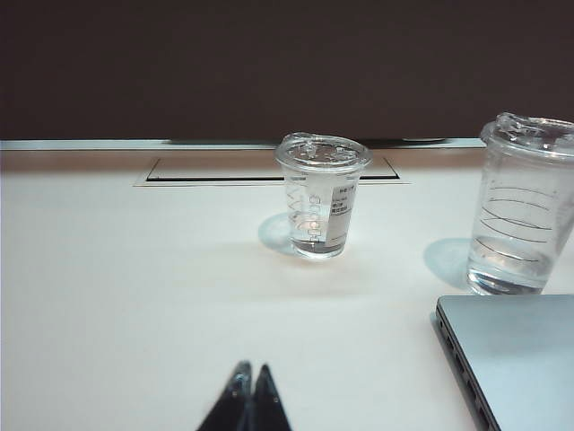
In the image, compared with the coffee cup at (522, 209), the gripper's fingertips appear lower.
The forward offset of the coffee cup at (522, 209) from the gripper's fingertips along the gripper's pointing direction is 21.6 centimetres.
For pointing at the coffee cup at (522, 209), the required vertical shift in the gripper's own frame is down.
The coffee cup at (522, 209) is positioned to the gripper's right.
